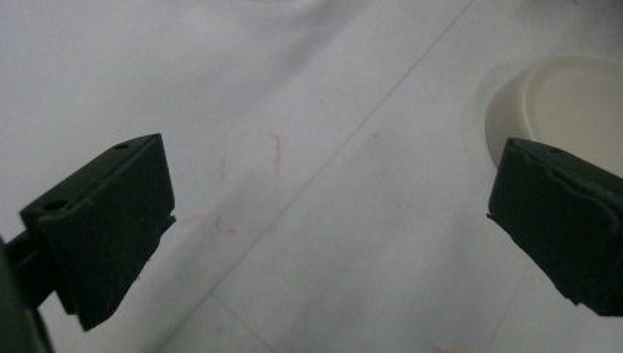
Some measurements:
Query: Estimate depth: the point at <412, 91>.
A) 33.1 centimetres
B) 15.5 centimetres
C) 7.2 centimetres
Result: B
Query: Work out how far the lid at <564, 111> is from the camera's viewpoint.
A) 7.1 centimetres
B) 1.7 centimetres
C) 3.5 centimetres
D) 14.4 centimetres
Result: D
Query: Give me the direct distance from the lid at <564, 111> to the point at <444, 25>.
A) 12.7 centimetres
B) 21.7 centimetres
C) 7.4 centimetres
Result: C
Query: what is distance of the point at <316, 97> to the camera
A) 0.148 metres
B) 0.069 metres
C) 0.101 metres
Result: A
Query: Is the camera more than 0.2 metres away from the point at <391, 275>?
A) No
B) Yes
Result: A
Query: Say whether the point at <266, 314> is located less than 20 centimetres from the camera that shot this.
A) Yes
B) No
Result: A
